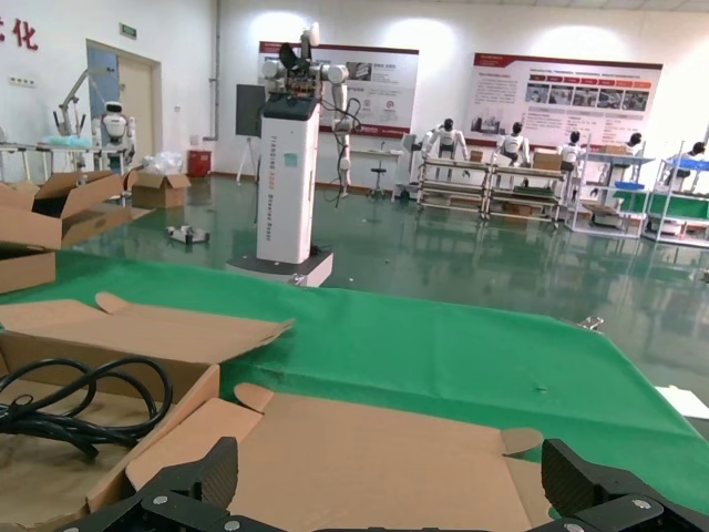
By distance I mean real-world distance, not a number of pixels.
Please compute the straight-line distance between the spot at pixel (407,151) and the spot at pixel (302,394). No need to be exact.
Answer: 648 centimeters
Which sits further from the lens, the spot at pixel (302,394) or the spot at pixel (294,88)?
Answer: The spot at pixel (294,88)
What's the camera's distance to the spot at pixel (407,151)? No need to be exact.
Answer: 662 centimeters
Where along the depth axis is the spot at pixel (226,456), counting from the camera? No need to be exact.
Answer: 14 centimeters
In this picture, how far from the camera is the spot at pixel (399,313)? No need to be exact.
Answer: 73 centimeters
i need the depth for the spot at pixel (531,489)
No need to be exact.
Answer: 37 centimeters
